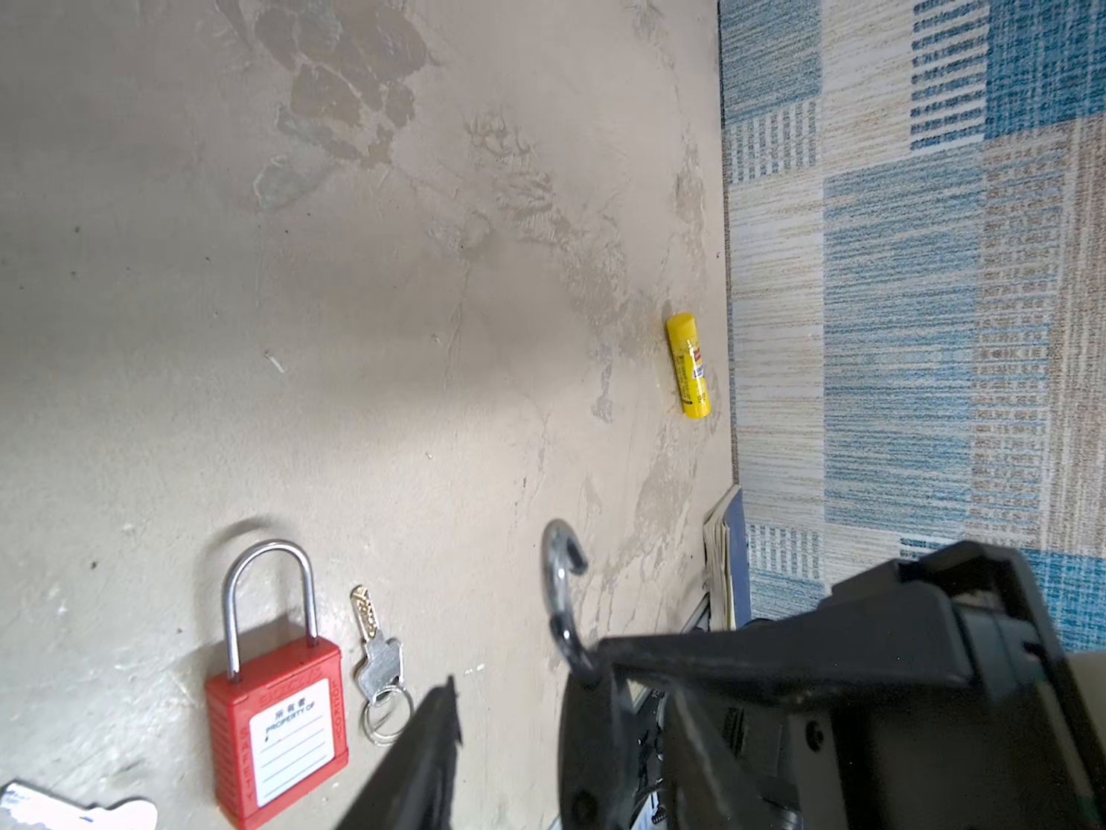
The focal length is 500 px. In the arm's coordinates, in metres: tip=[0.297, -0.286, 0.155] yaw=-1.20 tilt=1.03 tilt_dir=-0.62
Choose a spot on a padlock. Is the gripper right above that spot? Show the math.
Padlock: pixel (274, 705)
Where the gripper would land: (230, 597)
Error right in the picture ≈ 0.008 m
Error up in the picture ≈ -0.033 m
Picture right, in the arm's axes = (cos(yaw), sin(yaw)) = (cos(-1.20), sin(-1.20)) = (0.362, -0.932)
Picture up, in the arm's axes = (-sin(yaw), cos(yaw)) = (0.932, 0.362)
Move = error right · picture right + error up · picture up = 0.008 · (0.362, -0.932) + (-0.033) · (0.932, 0.362) = (-0.028, -0.019) m
New position = tip + move = (0.297, -0.286) + (-0.028, -0.019) = (0.269, -0.305) m
Distance to move = √((-0.028)² + (-0.019)²) = 0.034 m
Lined up (within 0.02 m)? 0.034 ≥ 0.02, so no
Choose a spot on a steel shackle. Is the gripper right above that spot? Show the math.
Steel shackle: pixel (264, 547)
Where the gripper would land: (230, 597)
Error right in the picture ≈ 0.007 m
Error up in the picture ≈ 0.015 m
Picture right, in the arm's axes = (cos(yaw), sin(yaw)) = (cos(-1.20), sin(-1.20)) = (0.362, -0.932)
Picture up, in the arm's axes = (-sin(yaw), cos(yaw)) = (0.932, 0.362)
Move = error right · picture right + error up · picture up = 0.007 · (0.362, -0.932) + 0.015 · (0.932, 0.362) = (0.017, -0.001) m
New position = tip + move = (0.297, -0.286) + (0.017, -0.001) = (0.314, -0.287) m
Distance to move = √(0.017² + (-0.001)²) = 0.017 m
Lined up (within 0.02 m)? 0.017 < 0.02, so yes
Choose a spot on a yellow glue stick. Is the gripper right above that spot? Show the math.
Yellow glue stick: pixel (681, 327)
Where the gripper would land: (230, 597)
Error right in the picture ≈ 0.362 m
Error up in the picture ≈ 0.149 m
Picture right, in the arm's axes = (cos(yaw), sin(yaw)) = (cos(-1.20), sin(-1.20)) = (0.362, -0.932)
Picture up, in the arm's axes = (-sin(yaw), cos(yaw)) = (0.932, 0.362)
Move = error right · picture right + error up · picture up = 0.362 · (0.362, -0.932) + 0.149 · (0.932, 0.362) = (0.270, -0.283) m
New position = tip + move = (0.297, -0.286) + (0.270, -0.283) = (0.567, -0.569) m
Distance to move = √(0.270² + (-0.283)²) = 0.391 m
Lined up (within 0.02 m)? 0.391 ≥ 0.02, so no
